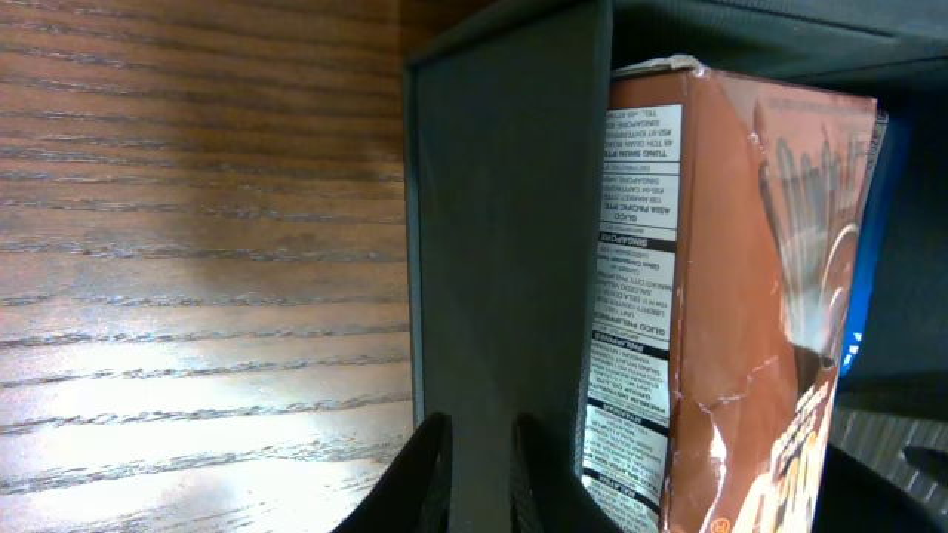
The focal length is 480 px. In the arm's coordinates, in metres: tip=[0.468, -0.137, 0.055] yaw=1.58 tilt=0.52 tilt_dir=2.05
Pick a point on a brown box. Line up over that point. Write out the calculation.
Brown box: pixel (735, 148)
Spot straight below the gripper: (386, 333)
Error right in the picture ≈ 0.033 m
Error up in the picture ≈ 0.056 m
Picture right, in the arm's axes = (cos(yaw), sin(yaw)) = (cos(1.58), sin(1.58)) = (-0.009, 1.000)
Picture up, in the arm's axes = (-sin(yaw), cos(yaw)) = (-1.000, -0.009)
Move = error right * picture right + error up * picture up = 0.033 * (-0.009, 1.000) + 0.056 * (-1.000, -0.009) = (-0.056, 0.032) m
New position = tip + move = (0.468, -0.137) + (-0.056, 0.032) = (0.412, -0.105) m
Length of the move = sqrt((-0.056)^2 + 0.032^2) = 0.064 m
Lined up to begin with (within 0.02 m)? 0.064 >= 0.02, so no
